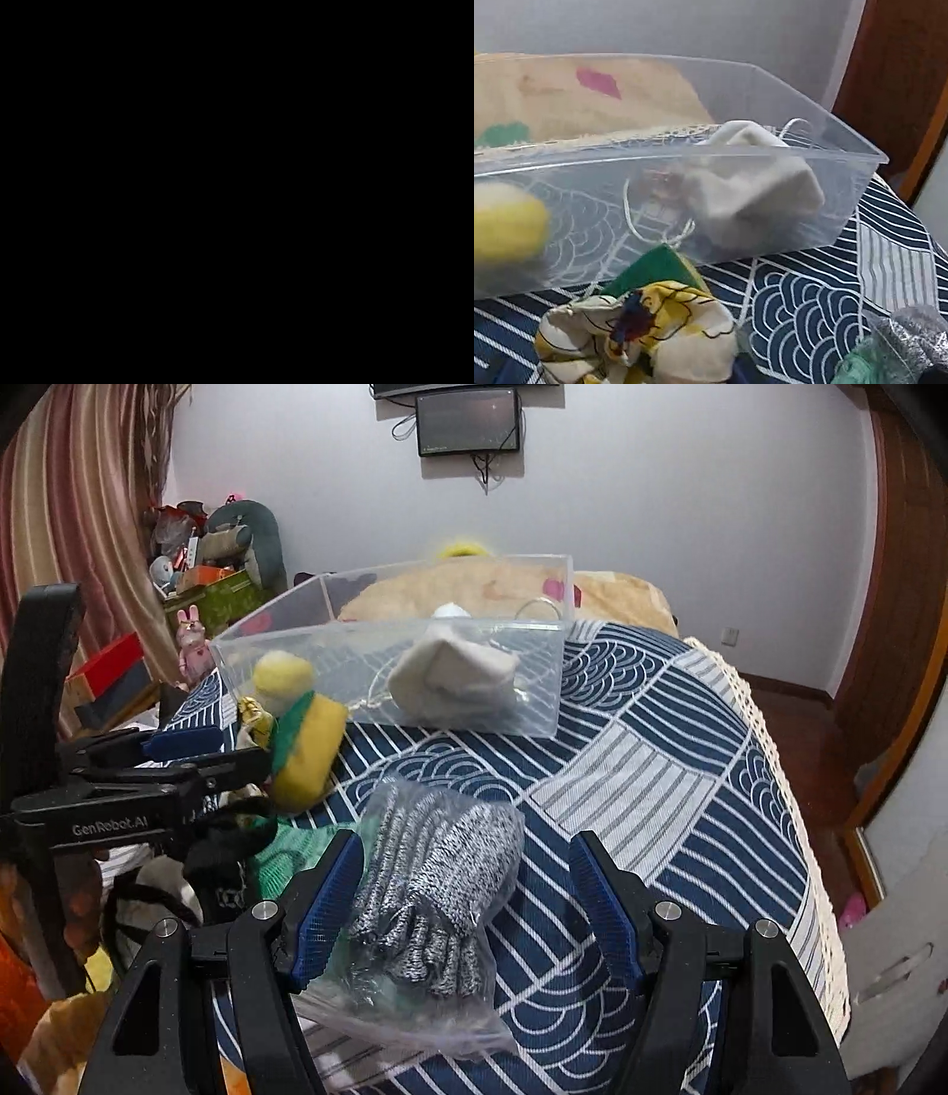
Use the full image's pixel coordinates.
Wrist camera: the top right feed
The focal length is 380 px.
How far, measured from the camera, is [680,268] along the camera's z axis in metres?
0.138

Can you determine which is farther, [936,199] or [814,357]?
[936,199]

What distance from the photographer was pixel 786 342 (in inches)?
6.79

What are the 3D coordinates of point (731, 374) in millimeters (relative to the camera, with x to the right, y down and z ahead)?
(8, 54, 105)

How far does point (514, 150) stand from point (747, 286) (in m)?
0.193

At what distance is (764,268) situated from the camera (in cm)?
21.2

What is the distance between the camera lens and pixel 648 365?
114 millimetres

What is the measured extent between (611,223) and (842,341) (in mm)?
134

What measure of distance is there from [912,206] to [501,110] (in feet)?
4.701

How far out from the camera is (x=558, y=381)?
117 millimetres

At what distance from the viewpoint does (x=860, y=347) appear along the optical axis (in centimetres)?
15.1

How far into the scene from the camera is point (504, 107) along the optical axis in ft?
0.792

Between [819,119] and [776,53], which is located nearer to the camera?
[819,119]

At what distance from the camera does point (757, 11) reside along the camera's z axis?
5.718 feet

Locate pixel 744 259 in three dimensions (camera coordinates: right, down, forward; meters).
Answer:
(0.019, 0.038, 0.213)

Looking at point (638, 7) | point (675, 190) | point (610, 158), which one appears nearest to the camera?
point (610, 158)

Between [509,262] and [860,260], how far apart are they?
0.215 m
